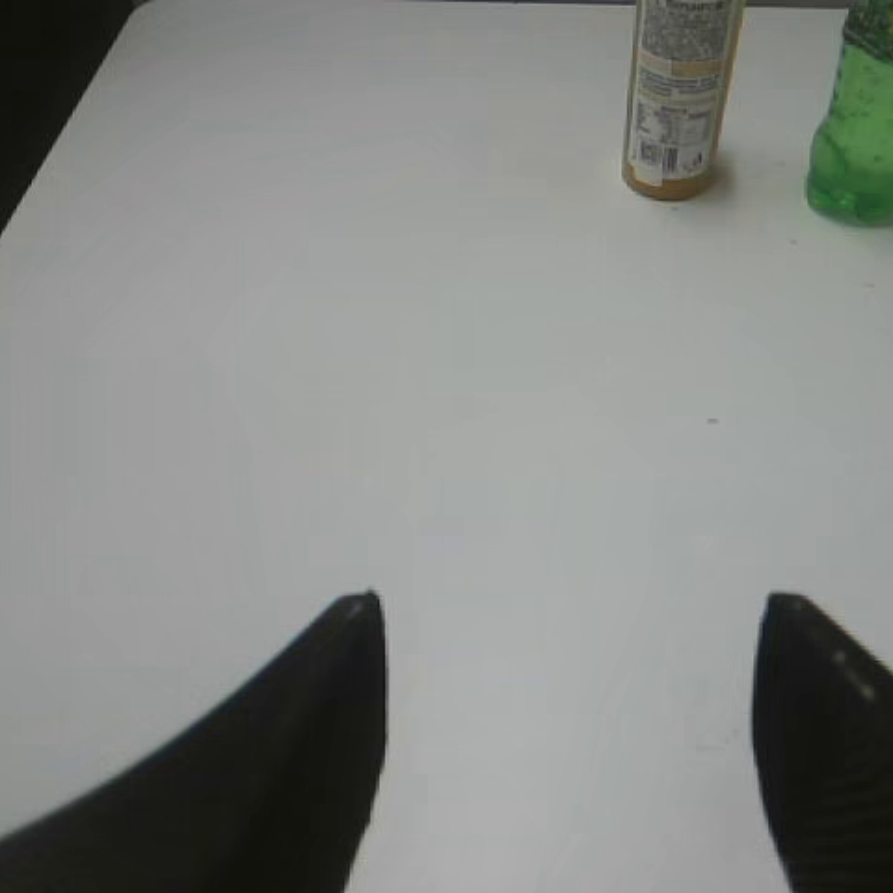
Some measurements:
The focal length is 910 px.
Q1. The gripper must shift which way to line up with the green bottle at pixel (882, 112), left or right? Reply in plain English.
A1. To center on the green bottle at pixel (882, 112), the arm must translate right.

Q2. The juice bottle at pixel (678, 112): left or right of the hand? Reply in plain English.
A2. With the gripper as reference, the juice bottle at pixel (678, 112) sits to the right.

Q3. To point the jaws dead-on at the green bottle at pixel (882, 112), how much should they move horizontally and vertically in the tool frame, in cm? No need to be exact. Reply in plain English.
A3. The in-plane displacement from the gripper axis to the green bottle at pixel (882, 112) amounts to 16 centimetres to the right and 6 centimetres up.

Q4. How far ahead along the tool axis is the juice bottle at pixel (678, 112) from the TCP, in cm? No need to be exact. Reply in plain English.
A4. The gripper's remaining advance to be level with the juice bottle at pixel (678, 112) is 40 centimetres.

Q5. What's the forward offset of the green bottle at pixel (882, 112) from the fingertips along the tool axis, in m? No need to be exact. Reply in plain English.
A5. The fingertips would come level with the green bottle at pixel (882, 112) after a forward move of 0.37 metres.

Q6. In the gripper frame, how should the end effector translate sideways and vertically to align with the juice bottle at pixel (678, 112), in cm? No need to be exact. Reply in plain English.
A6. The sideways and vertical offset from the gripper's axis to the juice bottle at pixel (678, 112) is 6 centimetres to the right and 6 centimetres up.

